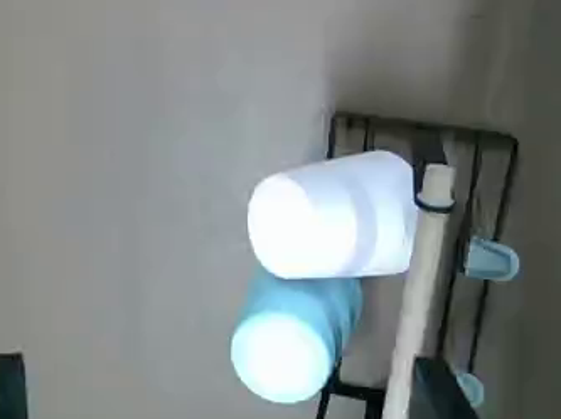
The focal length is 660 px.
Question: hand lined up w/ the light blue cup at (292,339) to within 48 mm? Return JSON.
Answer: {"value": false}

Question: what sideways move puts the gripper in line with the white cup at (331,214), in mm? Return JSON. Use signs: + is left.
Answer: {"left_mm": -44}

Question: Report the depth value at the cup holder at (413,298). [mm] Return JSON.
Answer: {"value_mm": 324}

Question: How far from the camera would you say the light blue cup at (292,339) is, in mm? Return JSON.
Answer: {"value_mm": 353}

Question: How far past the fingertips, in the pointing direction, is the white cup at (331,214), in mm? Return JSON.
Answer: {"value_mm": 194}

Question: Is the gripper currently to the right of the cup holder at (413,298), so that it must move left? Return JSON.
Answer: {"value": false}

